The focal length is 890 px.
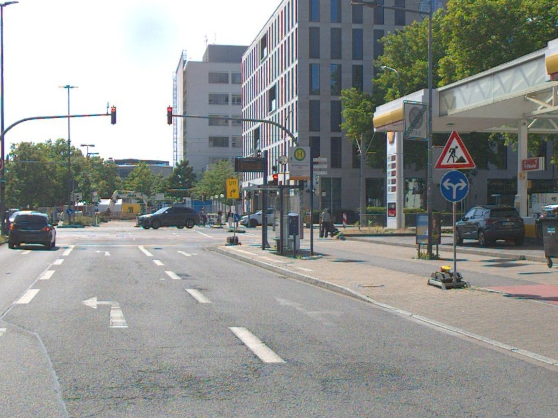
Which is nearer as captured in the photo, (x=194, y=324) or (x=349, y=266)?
(x=194, y=324)

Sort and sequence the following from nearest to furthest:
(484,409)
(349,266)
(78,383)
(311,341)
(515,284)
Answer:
(484,409)
(78,383)
(311,341)
(515,284)
(349,266)

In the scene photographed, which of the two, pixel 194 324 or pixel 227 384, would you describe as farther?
pixel 194 324

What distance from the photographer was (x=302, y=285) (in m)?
20.3

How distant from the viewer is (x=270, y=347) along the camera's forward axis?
408 inches

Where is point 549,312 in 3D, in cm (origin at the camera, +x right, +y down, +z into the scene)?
(417, 152, 1353)

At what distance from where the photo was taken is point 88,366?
29.7 ft

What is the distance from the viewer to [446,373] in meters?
8.87

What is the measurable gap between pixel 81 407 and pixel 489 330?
21.8 feet

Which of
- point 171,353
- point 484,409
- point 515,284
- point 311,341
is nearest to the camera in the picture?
point 484,409

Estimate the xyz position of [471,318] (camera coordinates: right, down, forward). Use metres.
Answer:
(2.93, 1.59, 13.39)

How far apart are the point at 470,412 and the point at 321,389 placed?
143 cm

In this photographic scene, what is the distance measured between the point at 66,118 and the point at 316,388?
130ft

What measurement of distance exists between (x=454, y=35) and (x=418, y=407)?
4956 cm

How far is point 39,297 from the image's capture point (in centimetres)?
1644

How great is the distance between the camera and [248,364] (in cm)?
912

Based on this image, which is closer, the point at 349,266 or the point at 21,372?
the point at 21,372

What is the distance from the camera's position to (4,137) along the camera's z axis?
148 feet

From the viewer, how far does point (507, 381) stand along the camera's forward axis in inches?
334

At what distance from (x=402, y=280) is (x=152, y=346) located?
32.8ft

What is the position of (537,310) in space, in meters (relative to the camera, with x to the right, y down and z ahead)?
(4.05, 1.52, 13.75)

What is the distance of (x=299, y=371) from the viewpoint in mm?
8947

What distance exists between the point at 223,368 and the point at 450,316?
5.75 meters
